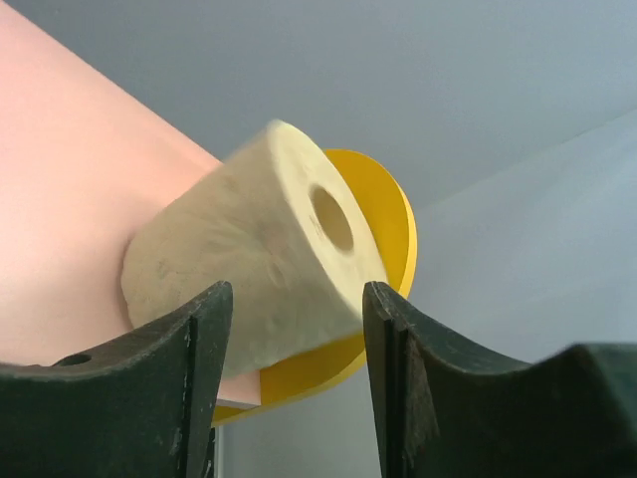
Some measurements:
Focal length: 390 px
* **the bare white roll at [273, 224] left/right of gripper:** Left.
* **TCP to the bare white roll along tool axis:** 1.1 in.
